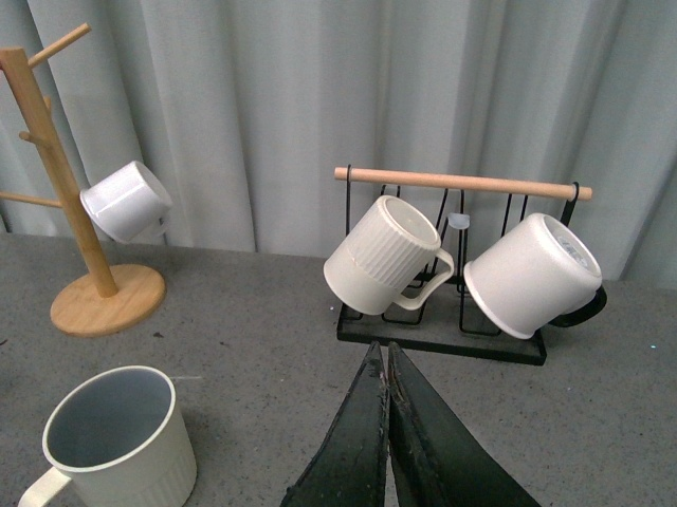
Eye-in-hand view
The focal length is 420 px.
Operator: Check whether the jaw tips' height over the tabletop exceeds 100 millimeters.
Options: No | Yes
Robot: Yes
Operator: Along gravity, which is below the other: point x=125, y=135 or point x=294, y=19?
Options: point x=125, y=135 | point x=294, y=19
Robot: point x=125, y=135
